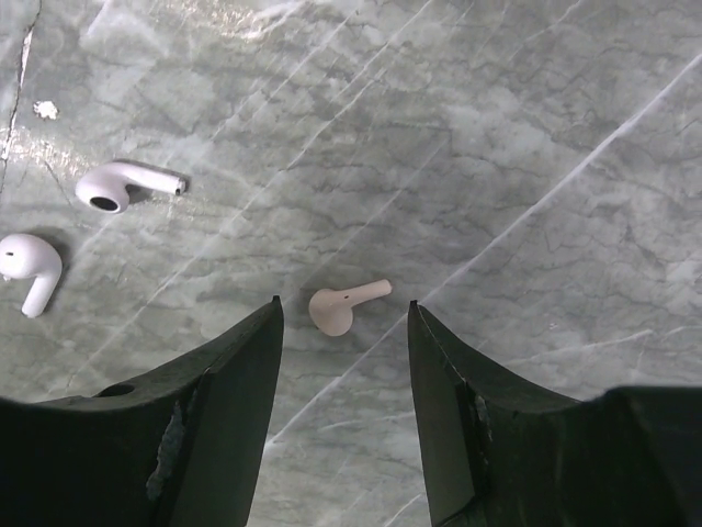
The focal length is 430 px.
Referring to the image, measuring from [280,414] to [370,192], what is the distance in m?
0.101

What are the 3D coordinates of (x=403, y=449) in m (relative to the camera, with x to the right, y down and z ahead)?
(0.020, 0.086, 0.196)

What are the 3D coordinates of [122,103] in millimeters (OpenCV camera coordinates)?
(-76, -50, 137)

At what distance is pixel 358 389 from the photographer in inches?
7.17

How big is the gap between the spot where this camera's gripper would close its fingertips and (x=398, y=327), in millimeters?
34

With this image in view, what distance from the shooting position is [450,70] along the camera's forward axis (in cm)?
14.4

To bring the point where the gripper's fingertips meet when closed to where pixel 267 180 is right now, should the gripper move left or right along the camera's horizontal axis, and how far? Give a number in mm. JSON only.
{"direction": "left", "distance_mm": 27}

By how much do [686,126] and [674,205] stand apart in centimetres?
3.0

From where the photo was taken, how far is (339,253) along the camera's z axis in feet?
0.528

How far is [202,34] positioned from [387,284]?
0.338 ft

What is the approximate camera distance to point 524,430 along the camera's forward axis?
46mm

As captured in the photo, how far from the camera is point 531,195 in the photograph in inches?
6.35

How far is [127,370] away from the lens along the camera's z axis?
168 mm

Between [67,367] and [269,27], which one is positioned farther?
[67,367]

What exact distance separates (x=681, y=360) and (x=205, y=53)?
233 mm

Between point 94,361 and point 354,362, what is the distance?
3.99 inches

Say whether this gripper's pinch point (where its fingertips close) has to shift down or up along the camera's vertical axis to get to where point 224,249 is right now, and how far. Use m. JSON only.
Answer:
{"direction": "up", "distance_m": 0.023}

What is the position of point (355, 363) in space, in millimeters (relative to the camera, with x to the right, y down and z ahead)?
(-1, 42, 178)

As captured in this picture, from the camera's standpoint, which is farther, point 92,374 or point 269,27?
point 92,374

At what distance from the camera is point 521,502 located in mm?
54

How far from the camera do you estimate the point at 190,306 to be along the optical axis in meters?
0.162

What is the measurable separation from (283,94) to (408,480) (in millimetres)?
176

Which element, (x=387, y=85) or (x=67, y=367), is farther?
(x=67, y=367)

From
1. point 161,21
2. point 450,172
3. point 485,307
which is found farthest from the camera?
point 485,307

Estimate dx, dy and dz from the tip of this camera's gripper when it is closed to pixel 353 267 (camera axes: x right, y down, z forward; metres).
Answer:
(0.003, -0.016, 0.014)

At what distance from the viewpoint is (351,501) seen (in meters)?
0.203

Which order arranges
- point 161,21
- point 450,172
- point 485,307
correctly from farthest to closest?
point 485,307, point 450,172, point 161,21
